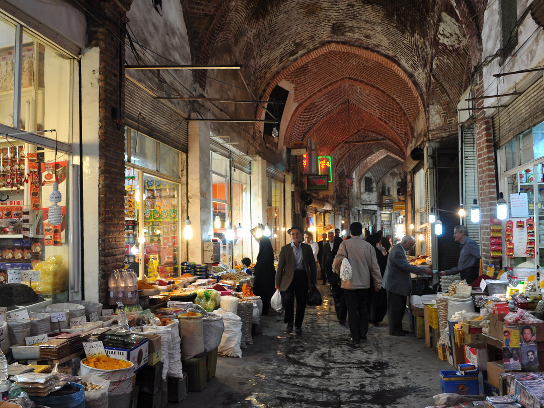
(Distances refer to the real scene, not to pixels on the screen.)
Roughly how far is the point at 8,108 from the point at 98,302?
2.42m

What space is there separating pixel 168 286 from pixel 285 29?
934 centimetres

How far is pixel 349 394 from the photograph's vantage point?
212 inches

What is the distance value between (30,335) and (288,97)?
49.6 feet

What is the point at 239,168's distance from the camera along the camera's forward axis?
14984 mm

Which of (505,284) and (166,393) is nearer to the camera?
(166,393)

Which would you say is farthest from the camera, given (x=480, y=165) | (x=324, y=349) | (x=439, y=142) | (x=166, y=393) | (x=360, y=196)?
(x=360, y=196)

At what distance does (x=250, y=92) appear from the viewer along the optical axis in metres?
14.6

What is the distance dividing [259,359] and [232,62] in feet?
26.8

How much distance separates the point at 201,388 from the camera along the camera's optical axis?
547 cm

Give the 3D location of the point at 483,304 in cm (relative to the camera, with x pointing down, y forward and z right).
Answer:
(123, 621, 259)

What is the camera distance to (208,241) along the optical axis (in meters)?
10.5

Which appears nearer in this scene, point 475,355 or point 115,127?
point 475,355

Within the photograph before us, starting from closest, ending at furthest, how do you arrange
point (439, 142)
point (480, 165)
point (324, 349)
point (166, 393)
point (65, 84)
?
point (166, 393), point (65, 84), point (324, 349), point (480, 165), point (439, 142)

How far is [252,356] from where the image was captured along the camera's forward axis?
273 inches

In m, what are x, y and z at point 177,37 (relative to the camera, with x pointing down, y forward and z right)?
(-3.12, 9.20, -1.78)

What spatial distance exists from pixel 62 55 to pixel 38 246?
7.70 ft

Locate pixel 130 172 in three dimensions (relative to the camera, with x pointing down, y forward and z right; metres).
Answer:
(-0.50, 7.74, -2.23)

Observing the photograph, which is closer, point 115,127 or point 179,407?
point 179,407

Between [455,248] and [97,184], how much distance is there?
37.3ft

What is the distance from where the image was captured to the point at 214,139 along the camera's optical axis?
11.9 meters

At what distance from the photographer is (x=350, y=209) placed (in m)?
36.1

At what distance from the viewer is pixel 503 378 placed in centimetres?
445
